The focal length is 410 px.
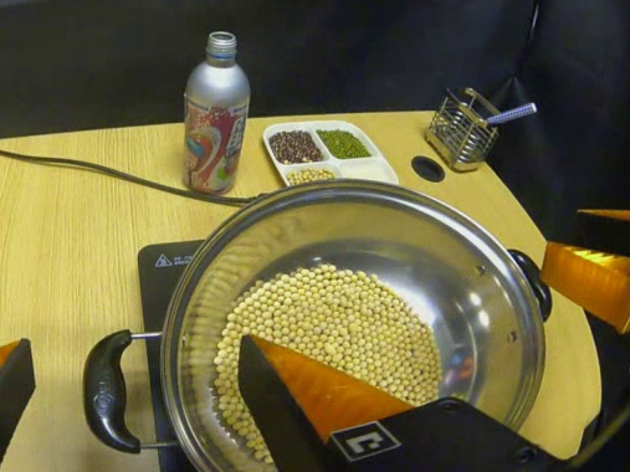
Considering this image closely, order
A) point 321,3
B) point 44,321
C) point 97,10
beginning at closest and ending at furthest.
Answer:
1. point 44,321
2. point 97,10
3. point 321,3

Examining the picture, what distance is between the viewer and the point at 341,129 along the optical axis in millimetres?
549

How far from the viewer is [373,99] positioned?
759 millimetres

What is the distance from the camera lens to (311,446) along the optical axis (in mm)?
90

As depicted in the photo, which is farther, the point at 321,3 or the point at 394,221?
the point at 321,3

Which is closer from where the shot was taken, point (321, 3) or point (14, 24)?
point (14, 24)

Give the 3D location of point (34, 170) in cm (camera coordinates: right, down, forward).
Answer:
(-31.4, -8.1, 36.1)

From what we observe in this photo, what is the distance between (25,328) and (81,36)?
1.390 ft

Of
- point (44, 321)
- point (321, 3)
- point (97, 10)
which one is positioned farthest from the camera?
point (321, 3)

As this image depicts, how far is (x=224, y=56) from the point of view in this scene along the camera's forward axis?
302 mm

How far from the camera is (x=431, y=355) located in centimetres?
31.1

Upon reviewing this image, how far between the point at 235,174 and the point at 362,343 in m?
0.241

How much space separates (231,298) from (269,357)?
0.122 metres

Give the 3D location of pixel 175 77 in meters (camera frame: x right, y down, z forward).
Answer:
(-0.190, -0.264, 0.512)

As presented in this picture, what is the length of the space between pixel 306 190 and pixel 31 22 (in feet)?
1.419

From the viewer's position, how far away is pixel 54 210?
34.2 cm

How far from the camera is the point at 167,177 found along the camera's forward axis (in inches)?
16.57

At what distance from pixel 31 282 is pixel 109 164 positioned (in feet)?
0.623

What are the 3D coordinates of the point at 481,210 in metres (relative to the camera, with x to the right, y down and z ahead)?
(0.246, -0.030, 0.542)

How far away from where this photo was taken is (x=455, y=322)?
32.0 centimetres

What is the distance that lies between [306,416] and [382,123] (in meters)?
0.593

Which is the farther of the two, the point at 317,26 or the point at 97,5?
the point at 317,26

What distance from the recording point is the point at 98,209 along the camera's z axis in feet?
1.190
